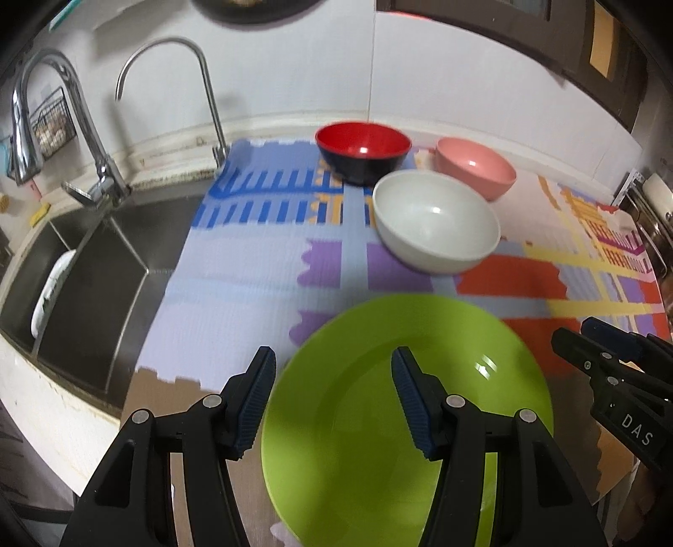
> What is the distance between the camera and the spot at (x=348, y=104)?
About 0.338 metres
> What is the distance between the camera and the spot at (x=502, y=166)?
About 0.301 metres
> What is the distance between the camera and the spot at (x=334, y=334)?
About 0.179 metres
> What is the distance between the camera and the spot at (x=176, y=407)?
About 0.164 metres
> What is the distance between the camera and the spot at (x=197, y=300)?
About 0.222 metres
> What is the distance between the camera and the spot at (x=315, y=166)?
About 0.343 metres
